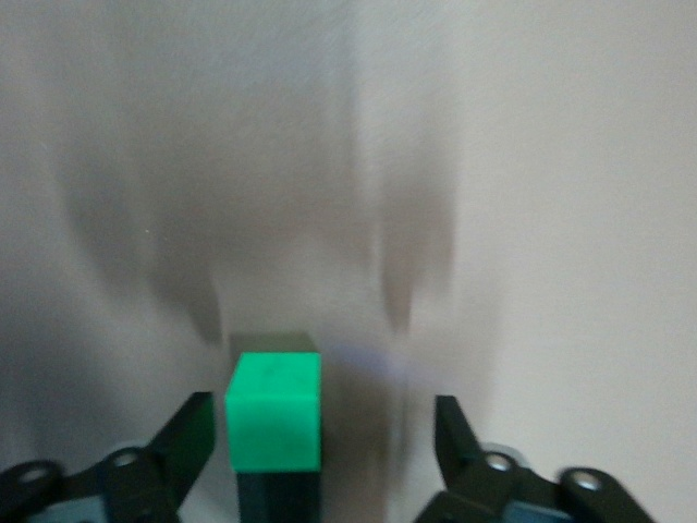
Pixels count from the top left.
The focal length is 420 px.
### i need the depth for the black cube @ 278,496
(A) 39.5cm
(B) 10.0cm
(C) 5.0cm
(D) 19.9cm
D

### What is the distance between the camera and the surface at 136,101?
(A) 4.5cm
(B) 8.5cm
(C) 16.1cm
C

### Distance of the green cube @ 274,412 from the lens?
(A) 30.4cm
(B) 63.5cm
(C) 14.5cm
C

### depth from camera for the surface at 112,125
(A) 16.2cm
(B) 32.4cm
A

